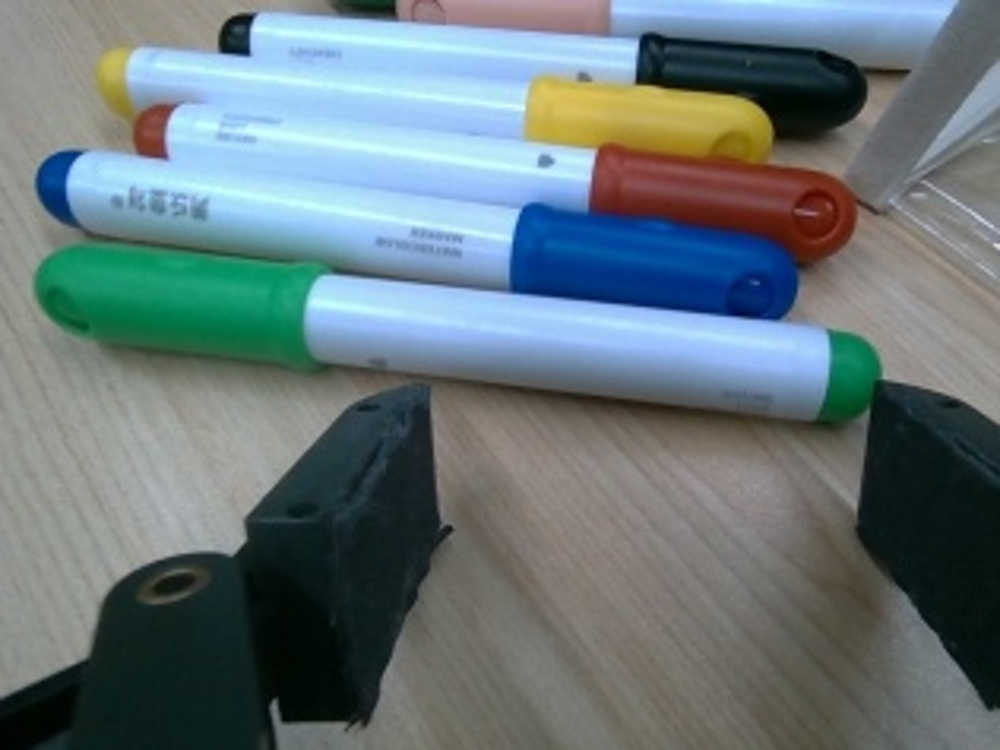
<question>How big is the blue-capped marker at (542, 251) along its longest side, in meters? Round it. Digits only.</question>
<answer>0.13</answer>
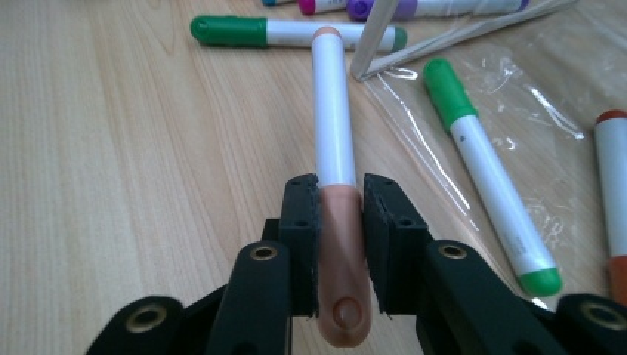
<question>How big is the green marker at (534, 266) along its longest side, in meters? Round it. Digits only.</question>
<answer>0.13</answer>
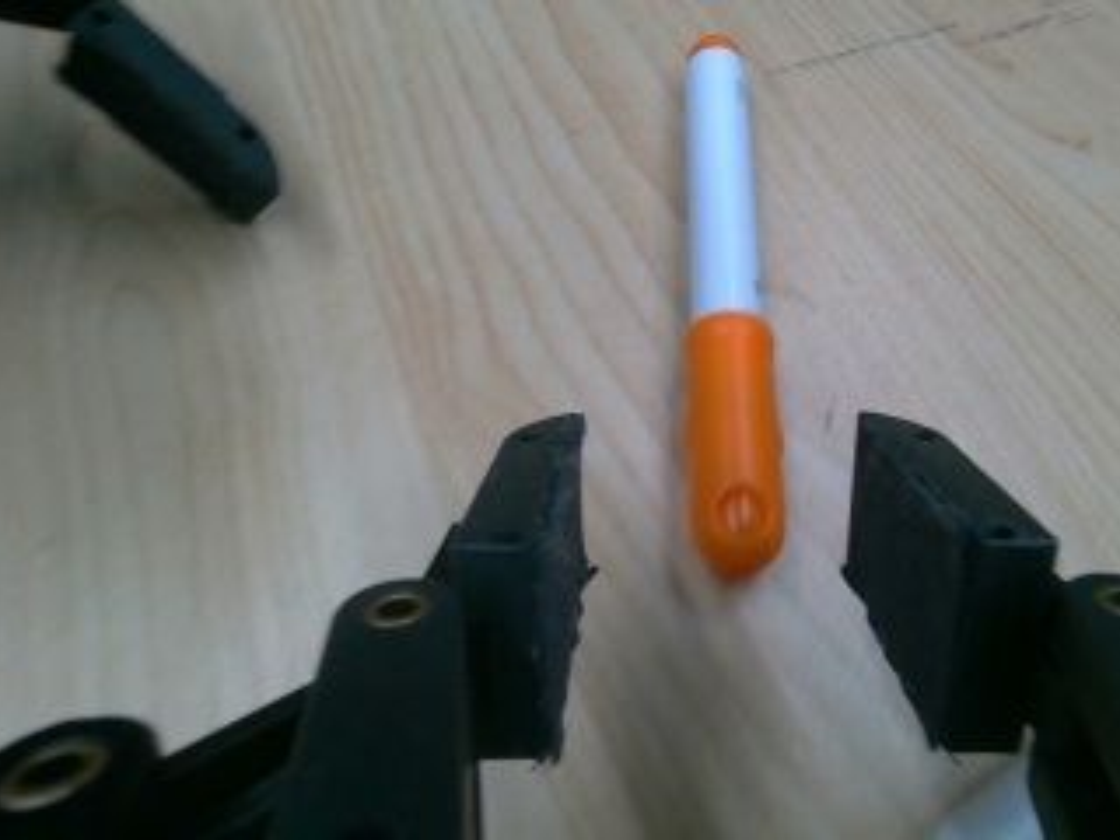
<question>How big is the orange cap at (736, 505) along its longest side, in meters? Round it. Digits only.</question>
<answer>0.05</answer>
